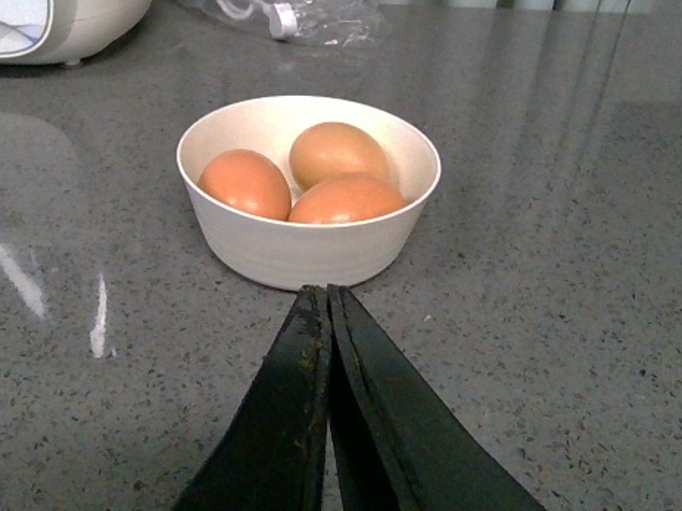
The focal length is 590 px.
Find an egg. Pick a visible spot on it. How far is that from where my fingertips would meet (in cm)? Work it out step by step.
Where the fingertips would meet: at (309, 302), depth ≈ 10.0 cm
Egg: at (243, 178), depth ≈ 25.7 cm
Forward = object depth − fingertip depth = 25.7 − 10.0 = 15.7 cm
Right of the fingertips ≈ -1.7 cm
Down from the fingertips ≈ -1.9 cm
Distance = √(forward² + right² + down²) = √(15.7² + (-1.7)² + (-1.9)²) = 15.9 cm
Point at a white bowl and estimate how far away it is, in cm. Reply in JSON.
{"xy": [283, 255], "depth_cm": 23.1}
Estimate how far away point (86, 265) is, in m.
0.267
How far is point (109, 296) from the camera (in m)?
0.250
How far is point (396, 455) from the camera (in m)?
0.063
